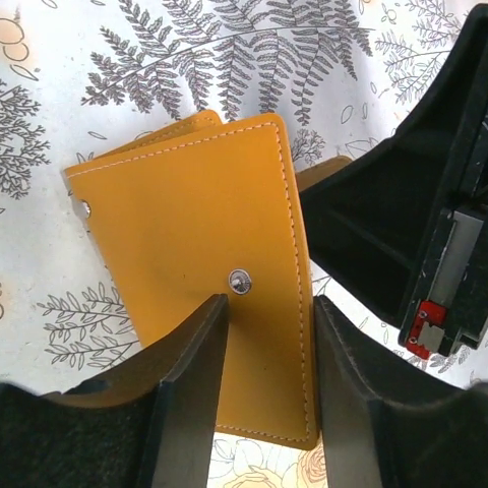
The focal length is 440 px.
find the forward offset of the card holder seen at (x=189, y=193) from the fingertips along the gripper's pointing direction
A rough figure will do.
Approximately 0.02 m
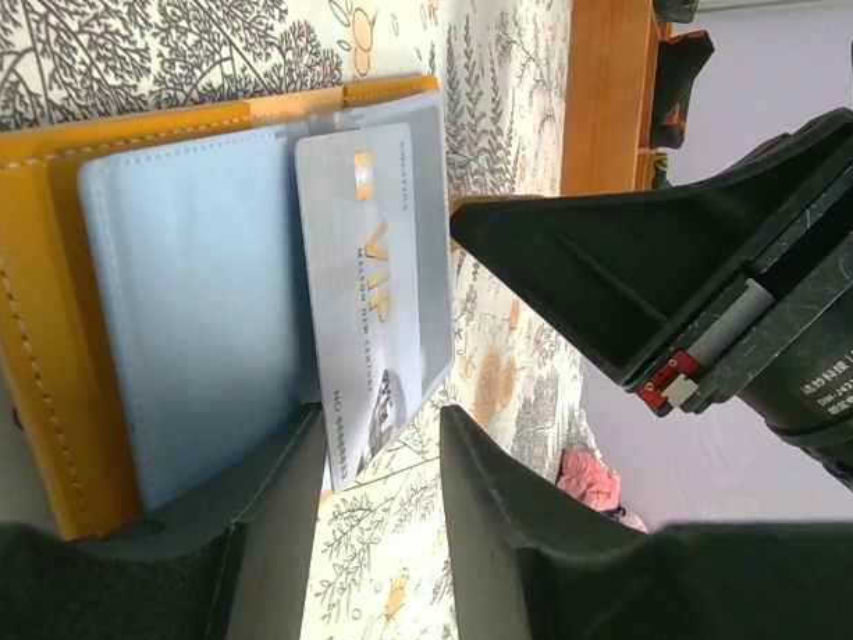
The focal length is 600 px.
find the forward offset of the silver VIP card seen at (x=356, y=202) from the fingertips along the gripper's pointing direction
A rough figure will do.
Approximately 0.03 m
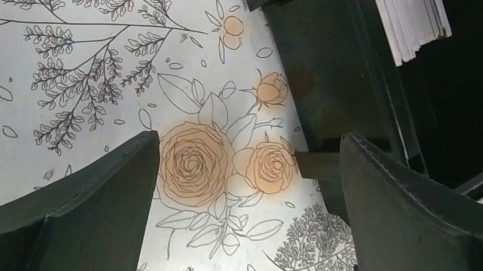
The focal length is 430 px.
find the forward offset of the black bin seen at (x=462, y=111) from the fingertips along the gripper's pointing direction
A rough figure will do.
Approximately 0.07 m
